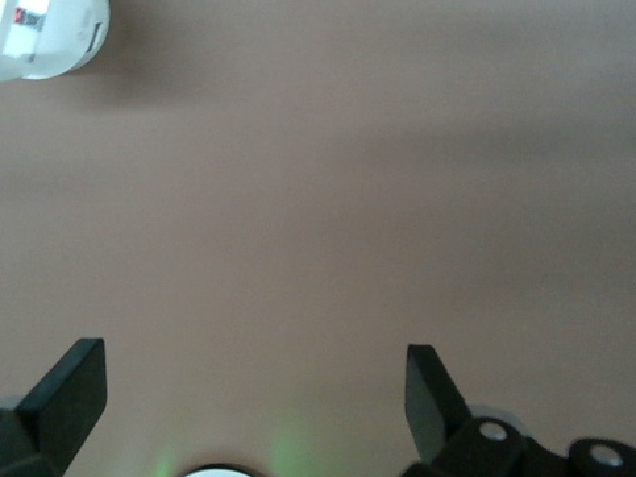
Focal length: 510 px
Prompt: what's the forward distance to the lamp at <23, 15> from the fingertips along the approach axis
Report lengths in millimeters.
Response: 289 millimeters

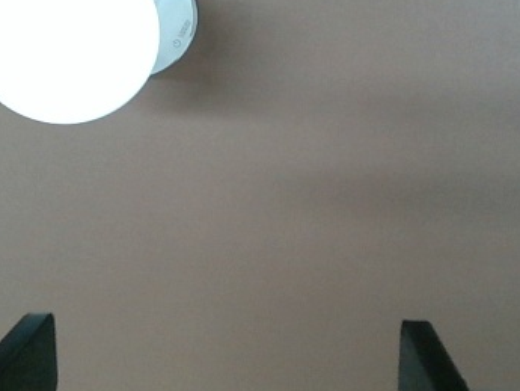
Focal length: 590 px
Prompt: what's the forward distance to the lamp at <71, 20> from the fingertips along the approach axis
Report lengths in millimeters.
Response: 201 millimeters

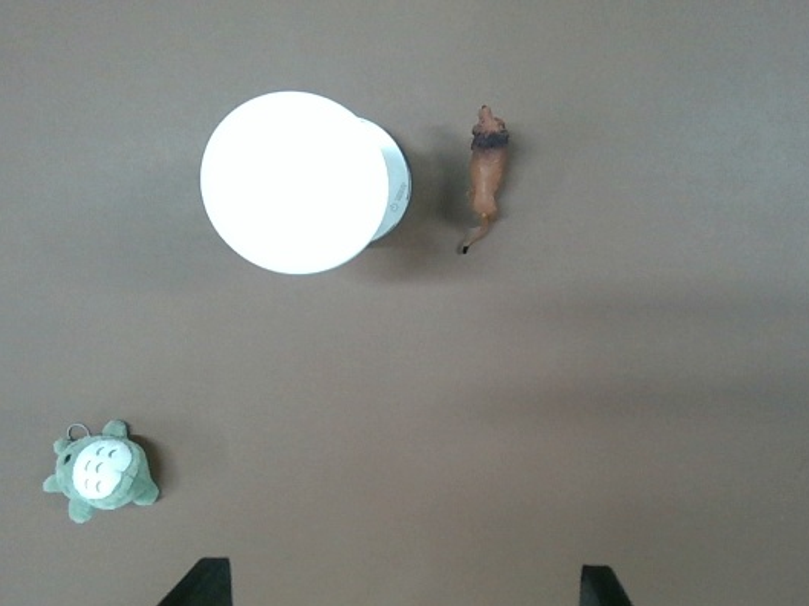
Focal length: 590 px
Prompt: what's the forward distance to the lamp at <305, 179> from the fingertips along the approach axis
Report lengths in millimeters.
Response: 220 millimeters

